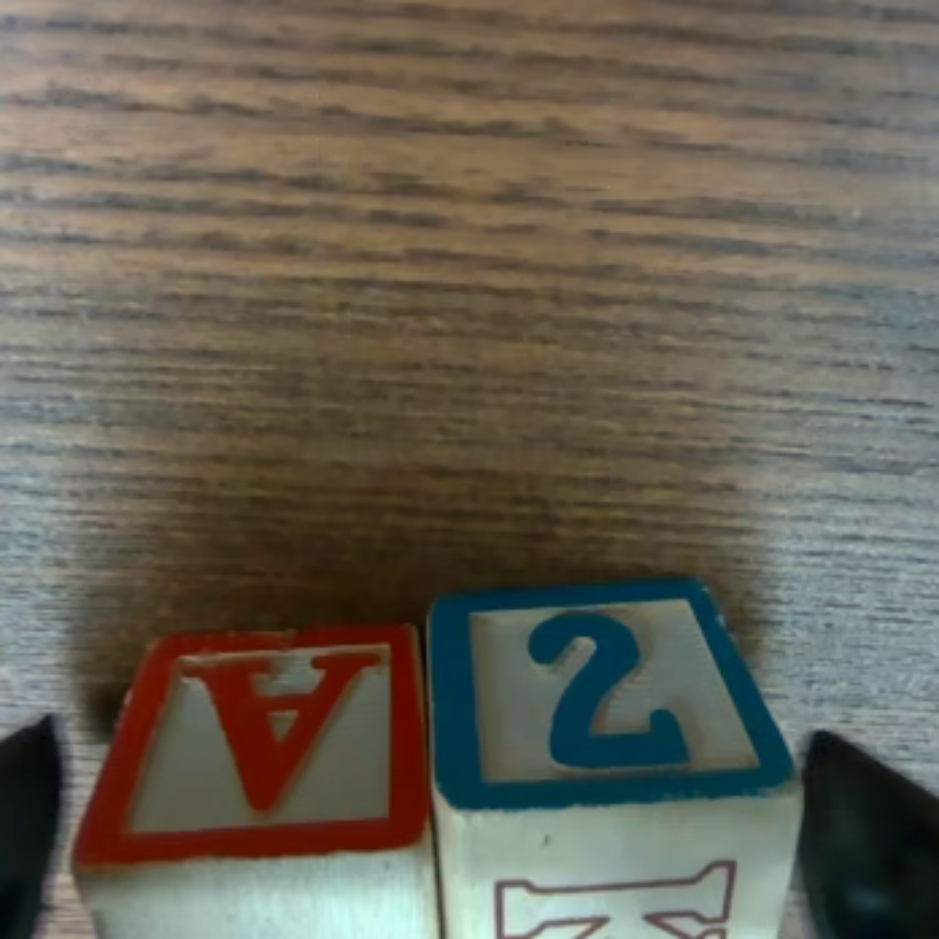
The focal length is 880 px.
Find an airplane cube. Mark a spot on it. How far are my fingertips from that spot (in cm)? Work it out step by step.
Where the fingertips would meet: pixel (427, 772), depth ≈ 9.5 cm
Airplane cube: pixel (613, 775), depth ≈ 7.2 cm
Ahead = object depth - fingertip depth = 7.2 - 9.5 = -2.3 cm
Right of the fingertips ≈ 1.5 cm
Down from the fingertips ≈ -0.8 cm
Straight-line distance = √(ahead² + right² + down²) = √((-2.3)² + 1.5² + (-0.8)²) = 2.9 cm
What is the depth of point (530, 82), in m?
0.071
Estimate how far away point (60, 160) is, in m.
0.073
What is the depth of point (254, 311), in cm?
8.0
